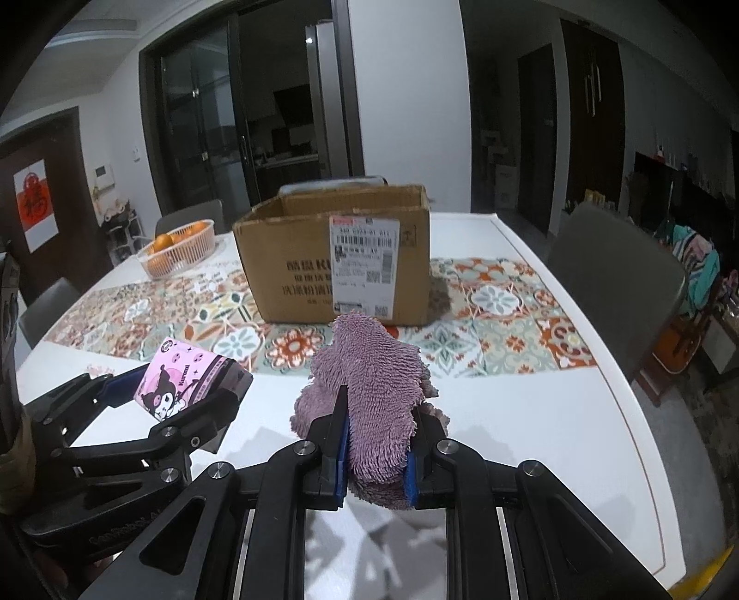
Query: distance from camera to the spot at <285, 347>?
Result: 34.8 centimeters
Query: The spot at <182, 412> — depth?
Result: 9.7 centimeters
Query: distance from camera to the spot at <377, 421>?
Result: 9.2 centimeters
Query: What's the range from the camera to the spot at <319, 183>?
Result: 79.7 centimeters
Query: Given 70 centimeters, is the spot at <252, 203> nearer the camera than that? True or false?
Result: false
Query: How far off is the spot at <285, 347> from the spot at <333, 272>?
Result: 11.4 centimeters
